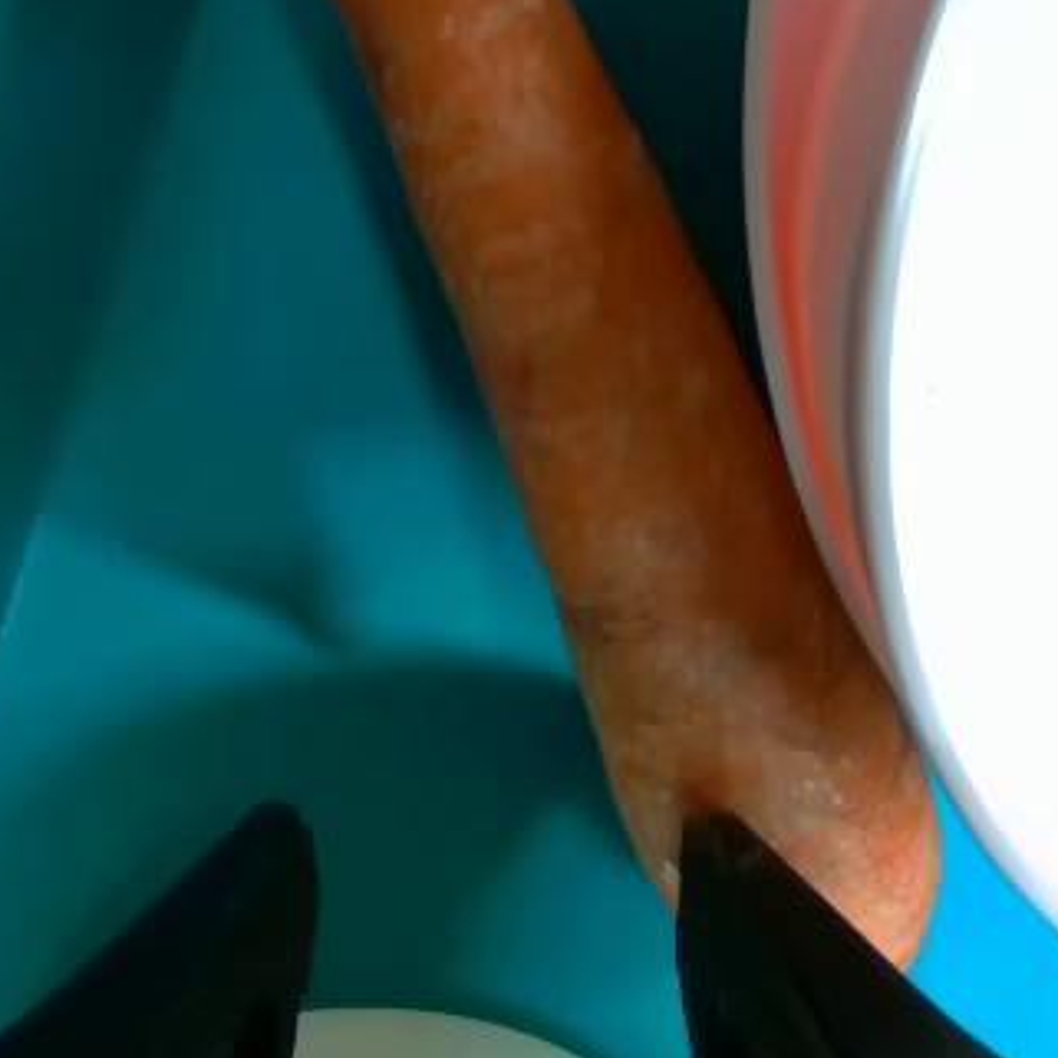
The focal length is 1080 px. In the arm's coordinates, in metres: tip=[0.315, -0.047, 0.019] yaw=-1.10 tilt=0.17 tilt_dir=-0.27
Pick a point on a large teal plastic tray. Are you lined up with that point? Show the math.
Large teal plastic tray: pixel (163, 601)
Spot straight below the gripper: (466, 711)
Gap right in the image ≈ -0.032 m
Gap up in the image ≈ 0.015 m
Image right, in the arm's axes = (cos(yaw), sin(yaw)) = (cos(-1.10), sin(-1.10)) = (0.454, -0.891)
Image up, in the arm's axes = (-sin(yaw), cos(yaw)) = (0.891, 0.454)
Move = gap right · image right + gap up · image up = -0.032 · (0.454, -0.891) + 0.015 · (0.891, 0.454) = (-0.001, 0.035) m
Target = tip + move = (0.315, -0.047) + (-0.001, 0.035) = (0.314, -0.012) m
Length of the move = √((-0.001)² + 0.035²) = 0.035 m
Lined up (within 0.02 m)? 0.035 ≥ 0.02, so no
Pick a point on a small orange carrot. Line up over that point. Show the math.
Small orange carrot: pixel (749, 723)
Spot straight below the gripper: (466, 711)
Gap right in the image ≈ 0.022 m
Gap up in the image ≈ 0.012 m
Image right, in the arm's axes = (cos(yaw), sin(yaw)) = (cos(-1.10), sin(-1.10)) = (0.454, -0.891)
Image up, in the arm's axes = (-sin(yaw), cos(yaw)) = (0.891, 0.454)
Move = gap right · image right + gap up · image up = 0.022 · (0.454, -0.891) + 0.012 · (0.891, 0.454) = (0.021, -0.014) m
Target = tip + move = (0.315, -0.047) + (0.021, -0.014) = (0.336, -0.061) m
Length of the move = √(0.021² + (-0.014)²) = 0.025 m
Lined up to begin with (within 0.02 m)? 0.025 ≥ 0.02, so no
